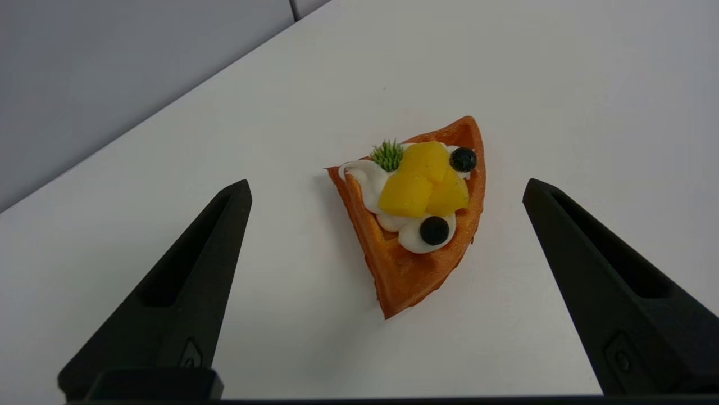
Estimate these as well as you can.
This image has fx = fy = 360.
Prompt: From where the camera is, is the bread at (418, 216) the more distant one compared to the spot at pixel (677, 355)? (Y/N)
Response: Y

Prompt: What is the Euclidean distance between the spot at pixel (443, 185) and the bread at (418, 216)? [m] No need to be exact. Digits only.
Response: 0.02

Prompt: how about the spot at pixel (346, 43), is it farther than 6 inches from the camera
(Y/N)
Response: Y

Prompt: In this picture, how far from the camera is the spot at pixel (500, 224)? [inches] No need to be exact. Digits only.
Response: 9

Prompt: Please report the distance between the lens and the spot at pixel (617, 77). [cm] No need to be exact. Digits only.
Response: 24

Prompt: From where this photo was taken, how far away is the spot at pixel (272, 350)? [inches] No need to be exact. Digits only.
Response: 8

